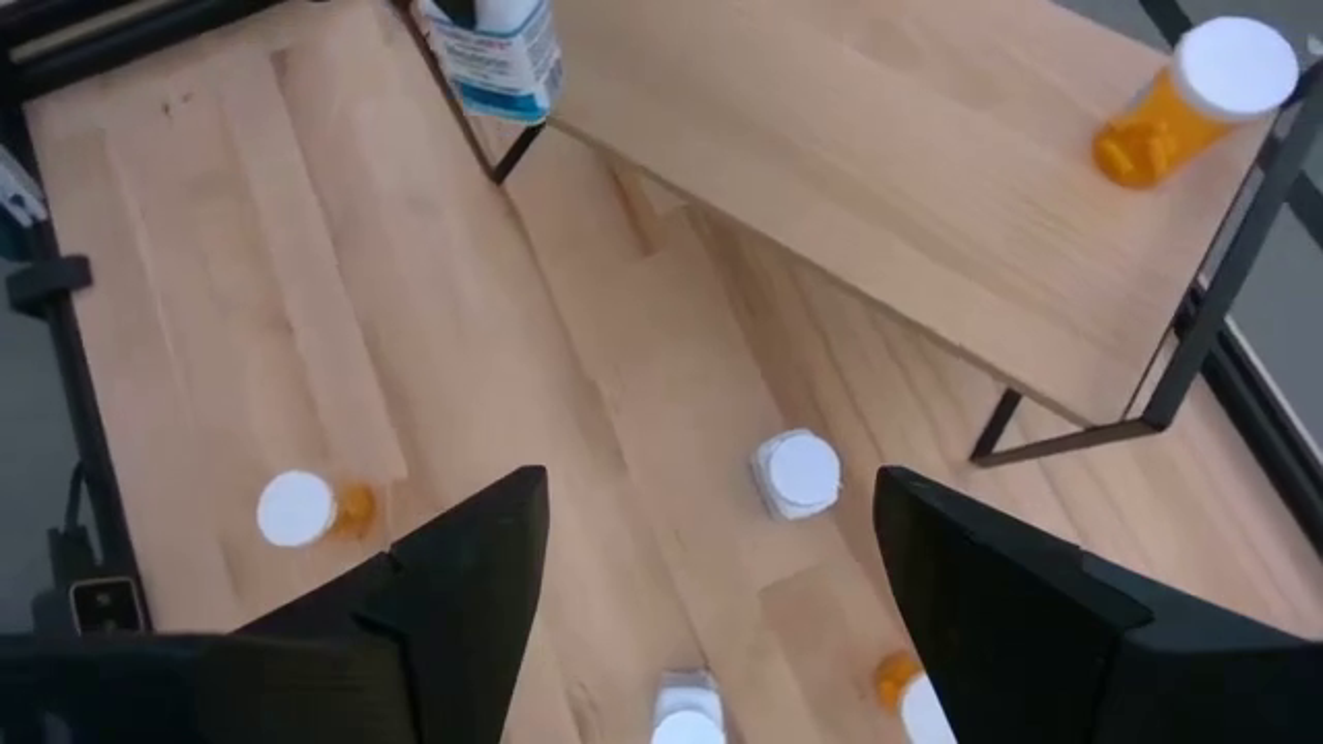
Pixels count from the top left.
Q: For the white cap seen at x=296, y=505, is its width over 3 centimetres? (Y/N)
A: Y.
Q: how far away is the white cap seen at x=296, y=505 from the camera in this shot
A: I'd say 39.1 centimetres.
